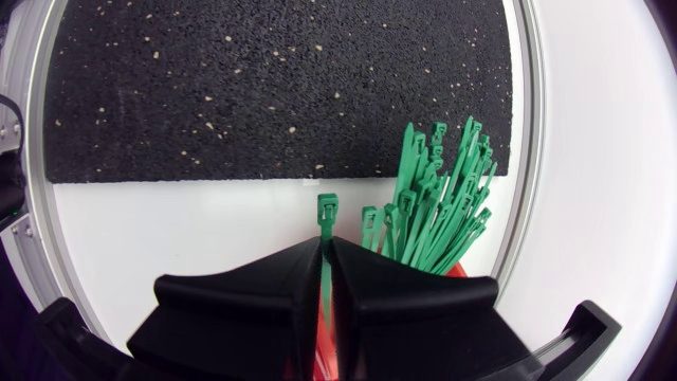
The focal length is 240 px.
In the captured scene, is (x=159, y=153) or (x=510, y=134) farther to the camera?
(x=510, y=134)

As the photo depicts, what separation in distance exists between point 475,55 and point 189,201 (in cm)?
35.1

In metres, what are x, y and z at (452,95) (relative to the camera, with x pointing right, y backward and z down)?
(0.138, -0.230, -0.092)

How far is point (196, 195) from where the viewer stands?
171mm

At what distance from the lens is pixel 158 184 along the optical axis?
0.513 ft

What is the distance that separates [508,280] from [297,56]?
551 mm

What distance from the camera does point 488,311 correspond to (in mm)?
35

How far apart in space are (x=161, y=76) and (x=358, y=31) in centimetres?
16.6

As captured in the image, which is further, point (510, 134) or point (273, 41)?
point (510, 134)

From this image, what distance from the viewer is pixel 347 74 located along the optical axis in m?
0.19

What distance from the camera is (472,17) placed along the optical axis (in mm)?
222

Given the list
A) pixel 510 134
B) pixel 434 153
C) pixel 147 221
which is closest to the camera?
pixel 434 153

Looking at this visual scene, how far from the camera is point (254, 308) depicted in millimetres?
36

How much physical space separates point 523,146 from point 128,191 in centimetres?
55.6

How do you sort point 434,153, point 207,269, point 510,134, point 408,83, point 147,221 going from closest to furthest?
point 434,153, point 147,221, point 207,269, point 408,83, point 510,134

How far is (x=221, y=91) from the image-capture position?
0.16m

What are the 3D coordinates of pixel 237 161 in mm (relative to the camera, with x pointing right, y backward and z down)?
(-69, -173, -13)

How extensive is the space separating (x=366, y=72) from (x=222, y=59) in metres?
0.12

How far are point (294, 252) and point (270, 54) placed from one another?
0.492ft

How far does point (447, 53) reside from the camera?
21.8 centimetres

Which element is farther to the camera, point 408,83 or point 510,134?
point 510,134

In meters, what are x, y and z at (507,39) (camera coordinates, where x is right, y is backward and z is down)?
(0.285, -0.254, -0.221)

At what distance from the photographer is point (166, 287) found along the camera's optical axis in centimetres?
3.6
